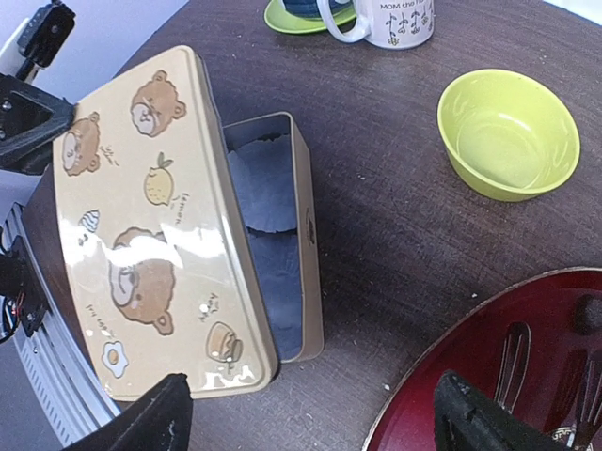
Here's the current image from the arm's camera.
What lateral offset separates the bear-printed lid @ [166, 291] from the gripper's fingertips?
7.2 centimeters left.

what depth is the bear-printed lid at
14.7 centimeters.

